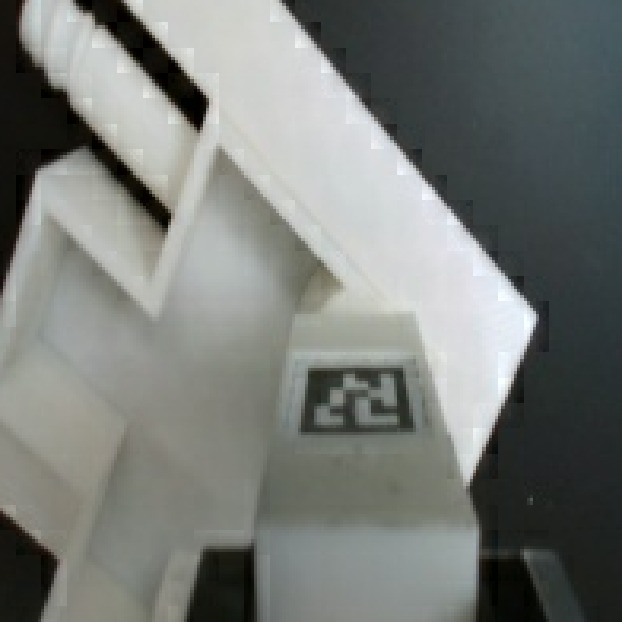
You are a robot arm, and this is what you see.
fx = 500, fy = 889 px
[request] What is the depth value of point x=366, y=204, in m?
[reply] Roughly 0.129 metres from the viewpoint.
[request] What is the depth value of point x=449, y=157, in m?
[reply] Roughly 0.157 metres from the viewpoint.
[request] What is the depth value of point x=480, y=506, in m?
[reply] Roughly 0.177 metres from the viewpoint.
